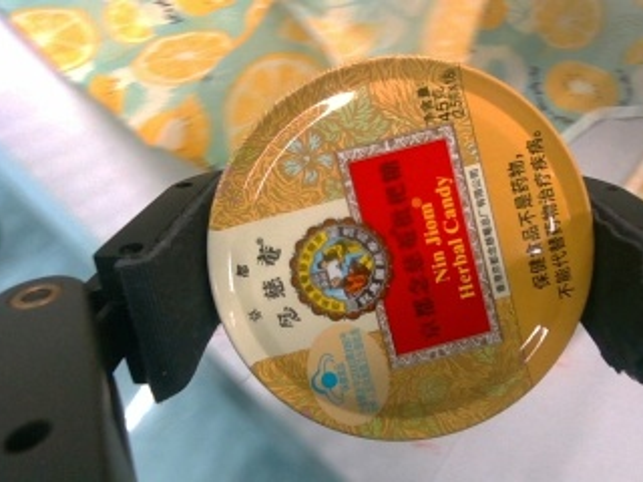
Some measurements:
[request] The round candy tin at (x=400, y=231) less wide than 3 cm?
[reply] No.
